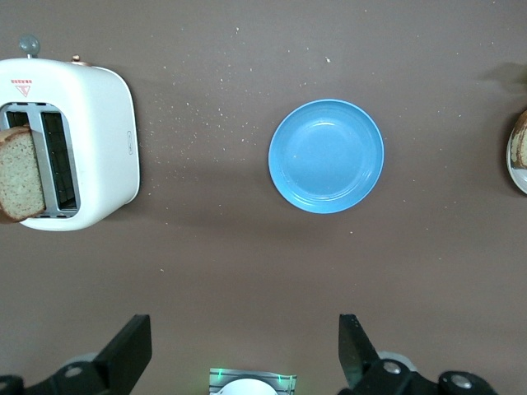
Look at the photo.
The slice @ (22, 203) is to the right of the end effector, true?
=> No.
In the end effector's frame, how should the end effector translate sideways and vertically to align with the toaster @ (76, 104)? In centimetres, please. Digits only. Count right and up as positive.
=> (-22.3, 16.0)
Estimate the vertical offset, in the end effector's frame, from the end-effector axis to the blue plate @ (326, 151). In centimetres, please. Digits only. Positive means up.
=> 11.3
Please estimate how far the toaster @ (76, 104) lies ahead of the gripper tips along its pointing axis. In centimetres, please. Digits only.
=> 23.7
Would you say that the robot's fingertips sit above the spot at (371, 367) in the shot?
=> Yes.
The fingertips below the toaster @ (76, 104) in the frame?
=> Yes.
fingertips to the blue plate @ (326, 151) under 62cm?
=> Yes.
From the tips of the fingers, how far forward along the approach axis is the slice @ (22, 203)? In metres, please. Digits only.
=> 0.226
